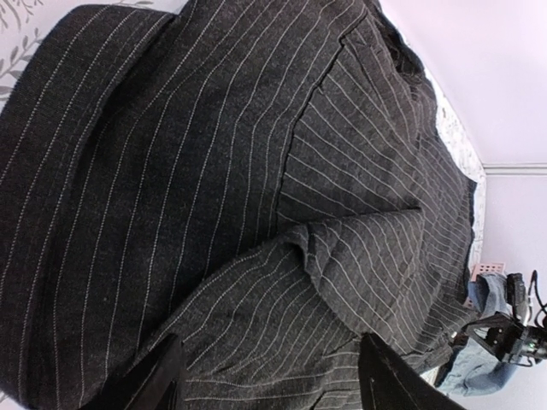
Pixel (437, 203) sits 31.3cm from the camera.
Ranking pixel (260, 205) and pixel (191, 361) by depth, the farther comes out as pixel (260, 205).
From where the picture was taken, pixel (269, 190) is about 15.0cm away.
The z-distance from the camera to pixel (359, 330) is 19.1cm.
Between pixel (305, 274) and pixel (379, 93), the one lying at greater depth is pixel (379, 93).
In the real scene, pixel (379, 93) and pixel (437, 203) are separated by 18.9cm, point to point.
